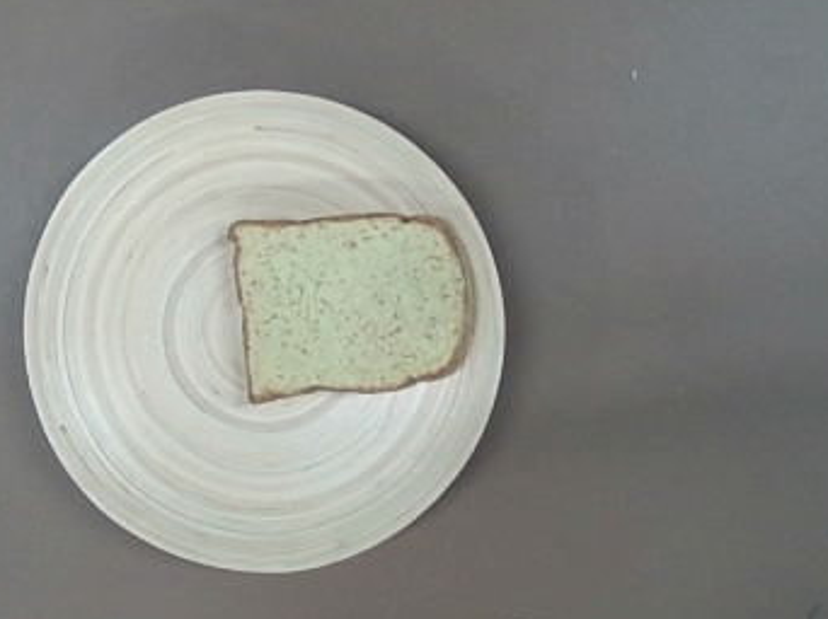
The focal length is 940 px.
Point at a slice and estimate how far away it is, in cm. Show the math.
Pixel: (359, 303)
Endpoints: (243, 312), (469, 291)
Apparent span = √((469 - 243)² + (312 - 291)²) = 227 px
Actual span ≈ 14.0 cm
Distance = focal length × actual span / apparent span = 940 × 14.0 / 227 = 58.0 cm
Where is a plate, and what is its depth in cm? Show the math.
Pixel: (294, 484)
Endpoints: (25, 332), (502, 332)
Apparent span = 502 - 25 = 477 px
Actual span ≈ 30.1 cm
Distance = focal length × actual span / apparent span = 940 × 30.1 / 477 = 59.3 cm
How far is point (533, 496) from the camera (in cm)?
62.4
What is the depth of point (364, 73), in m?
0.606
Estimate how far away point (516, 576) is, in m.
0.629
